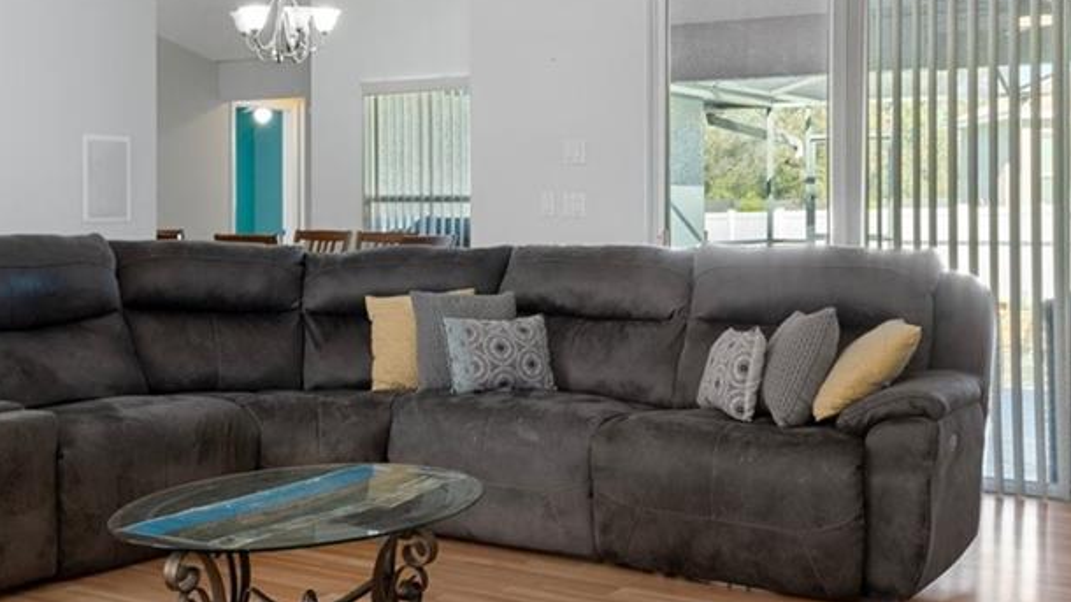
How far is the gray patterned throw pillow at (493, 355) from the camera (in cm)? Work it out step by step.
Opposite edges: (446, 355), (551, 355)
Actual size ≈ 37.4 cm
Size in the image = 551 - 446 = 105 px
Focal length ≈ 1450 px
Depth = focal length · actual size / size in the image = 1450 · 37.4 / 105 = 516.5 cm
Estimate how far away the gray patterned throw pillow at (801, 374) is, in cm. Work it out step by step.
Opposite edges: (826, 306), (778, 426)
Actual size ≈ 38.8 cm
Size in the image = √((826 - 778)² + (426 - 306)²) = 129 px
Depth = focal length · actual size / size in the image = 1450 · 38.8 / 129 = 436.1 cm
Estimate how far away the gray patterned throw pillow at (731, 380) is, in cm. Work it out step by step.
Opposite edges: (750, 327), (736, 421)
Actual size ≈ 29.6 cm
Size in the image = √((750 - 736)² + (421 - 327)²) = 95 px
Depth = focal length · actual size / size in the image = 1450 · 29.6 / 95 = 451.8 cm
